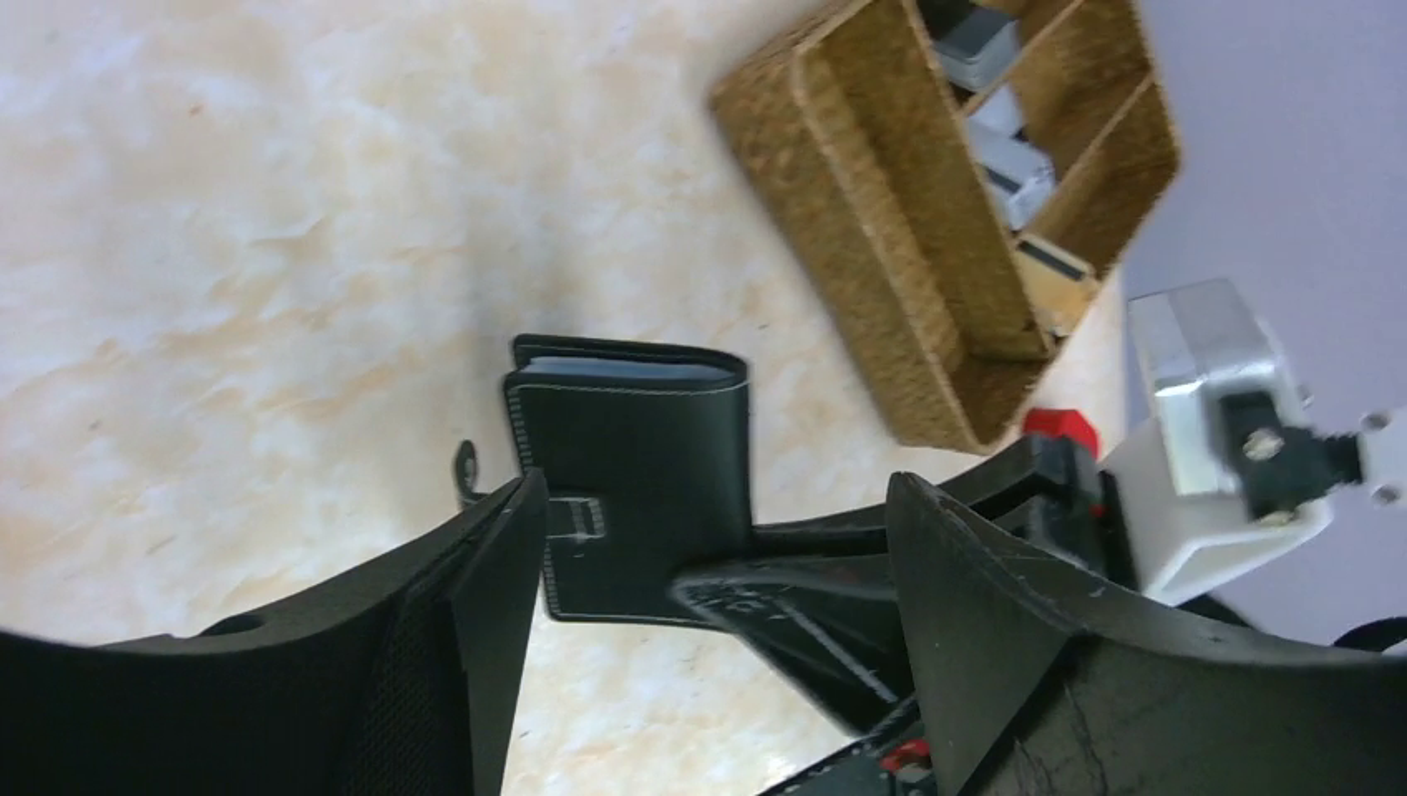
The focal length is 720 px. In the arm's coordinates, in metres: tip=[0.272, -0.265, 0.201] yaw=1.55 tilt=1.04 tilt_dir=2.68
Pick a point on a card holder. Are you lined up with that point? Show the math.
Card holder: pixel (628, 410)
Spot straight below the gripper: (450, 453)
Error right in the image: about 0.013 m
Error up in the image: about 0.018 m
Image right, in the arm's axes = (cos(yaw), sin(yaw)) = (cos(1.55), sin(1.55)) = (0.021, 1.000)
Image up, in the arm's axes = (-sin(yaw), cos(yaw)) = (-1.000, 0.021)
Move = error right * image right + error up * image up = 0.013 * (0.021, 1.000) + 0.018 * (-1.000, 0.021) = (-0.018, 0.013) m
New position = tip + move = (0.272, -0.265) + (-0.018, 0.013) = (0.254, -0.252) m
Length of the move = sqrt((-0.018)^2 + 0.013^2) = 0.022 m
Lined up (within 0.02 m)? 0.022 >= 0.02, so no
